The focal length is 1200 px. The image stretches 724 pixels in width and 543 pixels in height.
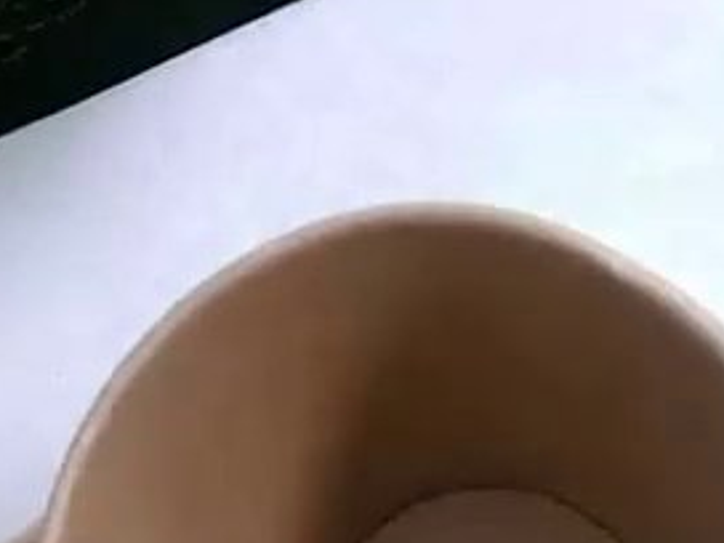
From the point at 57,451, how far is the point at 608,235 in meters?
0.158

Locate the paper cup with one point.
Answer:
(560, 403)

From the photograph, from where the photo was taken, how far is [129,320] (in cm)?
33.3

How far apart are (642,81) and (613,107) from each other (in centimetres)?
1.1

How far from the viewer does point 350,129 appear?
35.1 cm

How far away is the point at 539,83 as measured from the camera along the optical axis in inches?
13.80

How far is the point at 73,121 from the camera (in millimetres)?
363

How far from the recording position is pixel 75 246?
1.130 feet

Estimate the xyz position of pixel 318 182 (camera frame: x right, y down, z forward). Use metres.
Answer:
(-0.013, -0.025, 0.345)

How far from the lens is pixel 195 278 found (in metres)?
0.336

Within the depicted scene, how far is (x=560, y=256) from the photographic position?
14.8 cm

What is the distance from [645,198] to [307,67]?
0.104 metres

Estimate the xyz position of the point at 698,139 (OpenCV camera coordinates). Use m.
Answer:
(0.089, -0.034, 0.338)

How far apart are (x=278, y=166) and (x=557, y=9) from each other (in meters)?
0.091

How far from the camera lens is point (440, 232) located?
0.498 ft
